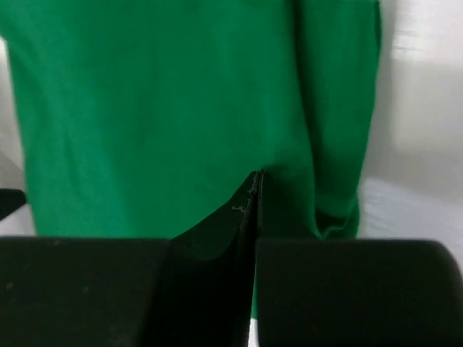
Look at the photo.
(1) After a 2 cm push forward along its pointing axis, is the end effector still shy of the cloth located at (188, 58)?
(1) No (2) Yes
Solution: (2) Yes
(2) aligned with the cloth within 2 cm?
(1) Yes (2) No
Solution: (2) No
